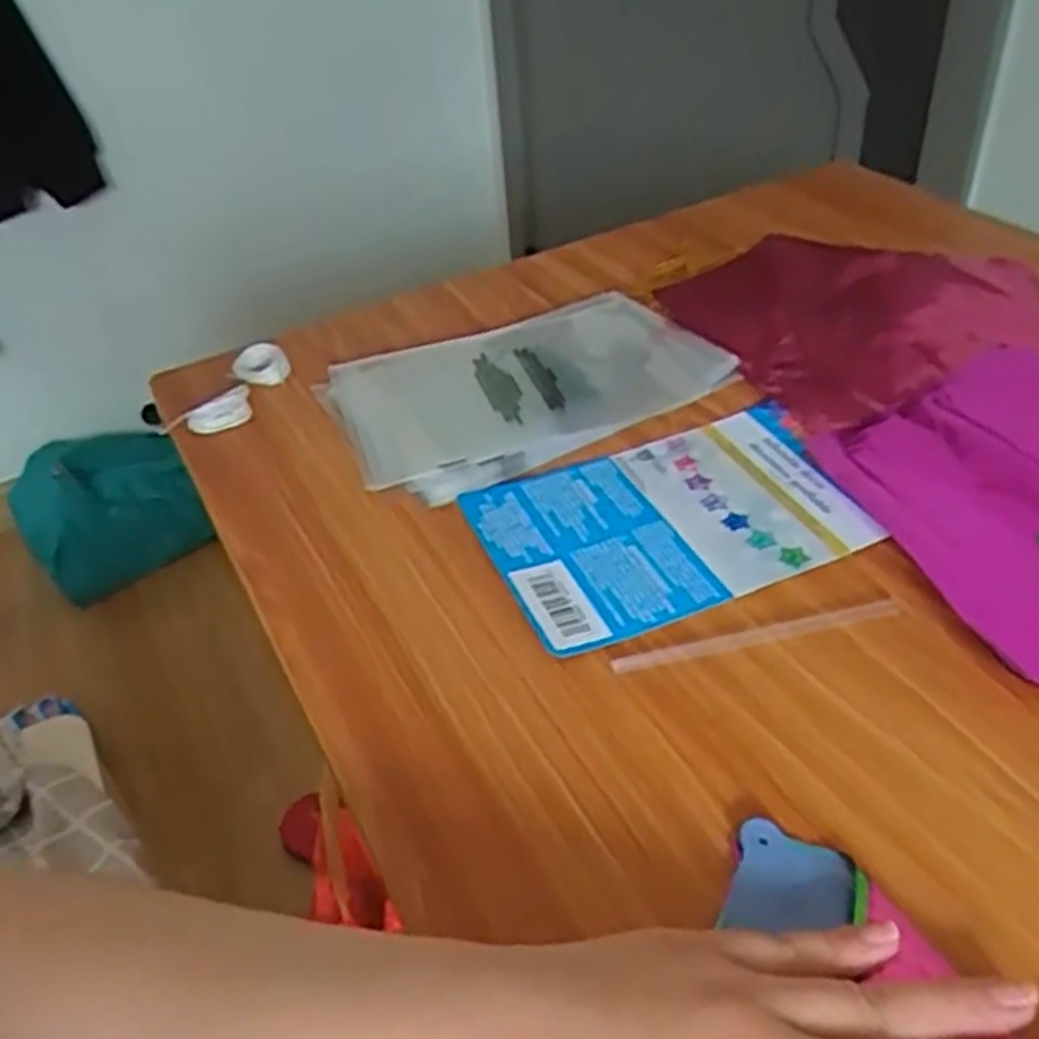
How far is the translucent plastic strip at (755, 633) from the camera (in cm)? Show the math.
Edge pixels: (612, 669), (898, 606)
Real size ≈ 11.6 cm
Apparent size = √((898 − 612)² + (669 − 606)²) = 293 px
Focal length ≈ 940 px
Distance = focal length × real size ÷ apparent size = 940 × 11.6 ÷ 293 = 37.2 cm
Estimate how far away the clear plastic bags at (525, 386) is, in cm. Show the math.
Edge pixels: (356, 453), (732, 353)
Real size ≈ 21.7 cm
Apparent size = √((732 − 356)² + (453 − 353)²) = 389 px
Distance = focal length × real size ÷ apparent size = 940 × 21.7 ÷ 389 = 52.4 cm
